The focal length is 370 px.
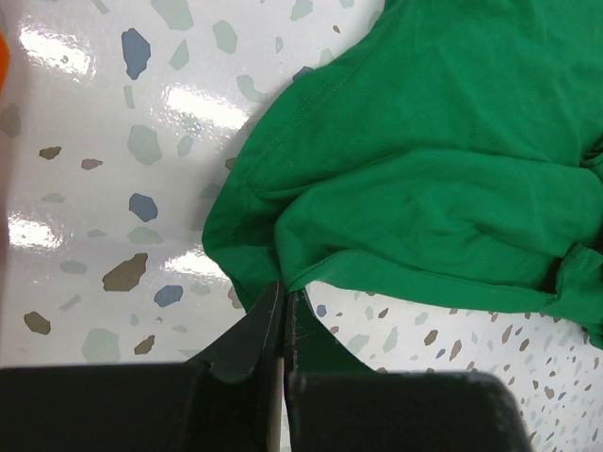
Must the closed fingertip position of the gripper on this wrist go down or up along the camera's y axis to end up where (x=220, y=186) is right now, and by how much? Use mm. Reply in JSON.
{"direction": "up", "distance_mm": 48}

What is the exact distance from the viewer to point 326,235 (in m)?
0.226

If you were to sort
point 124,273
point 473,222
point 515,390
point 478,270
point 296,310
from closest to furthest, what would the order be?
point 296,310 → point 124,273 → point 473,222 → point 478,270 → point 515,390

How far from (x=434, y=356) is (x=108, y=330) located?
25.9 cm

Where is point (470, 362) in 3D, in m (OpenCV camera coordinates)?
(0.156, 0.127, 0.348)

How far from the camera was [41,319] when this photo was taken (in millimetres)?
178

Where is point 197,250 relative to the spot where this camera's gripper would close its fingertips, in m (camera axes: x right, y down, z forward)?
(-0.054, -0.012, 0.057)

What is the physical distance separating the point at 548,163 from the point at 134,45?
1.034 feet

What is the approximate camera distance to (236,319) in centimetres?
22.6

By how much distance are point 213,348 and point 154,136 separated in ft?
0.446

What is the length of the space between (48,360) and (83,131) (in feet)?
0.381

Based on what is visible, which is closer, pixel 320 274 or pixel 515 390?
pixel 320 274

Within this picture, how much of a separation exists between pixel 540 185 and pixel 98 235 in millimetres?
319

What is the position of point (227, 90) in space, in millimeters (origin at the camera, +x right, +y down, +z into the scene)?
(-42, -73, 193)

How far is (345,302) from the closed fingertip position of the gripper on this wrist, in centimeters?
12.2

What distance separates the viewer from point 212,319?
8.63 inches

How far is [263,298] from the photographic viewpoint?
0.396ft

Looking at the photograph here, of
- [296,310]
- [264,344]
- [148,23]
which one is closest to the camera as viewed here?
[264,344]

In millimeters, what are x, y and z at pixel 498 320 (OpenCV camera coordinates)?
(185, 89, 353)

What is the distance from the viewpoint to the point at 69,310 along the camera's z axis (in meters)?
0.183

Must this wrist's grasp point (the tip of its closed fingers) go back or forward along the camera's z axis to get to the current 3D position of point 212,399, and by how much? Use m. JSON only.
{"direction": "back", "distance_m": 0.108}

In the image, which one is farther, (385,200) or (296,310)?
(385,200)

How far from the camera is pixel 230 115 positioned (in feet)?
0.645

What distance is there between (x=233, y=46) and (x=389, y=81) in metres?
0.099

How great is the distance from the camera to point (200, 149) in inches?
7.63

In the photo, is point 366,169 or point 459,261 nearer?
point 366,169

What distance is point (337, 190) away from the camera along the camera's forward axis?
0.223 metres
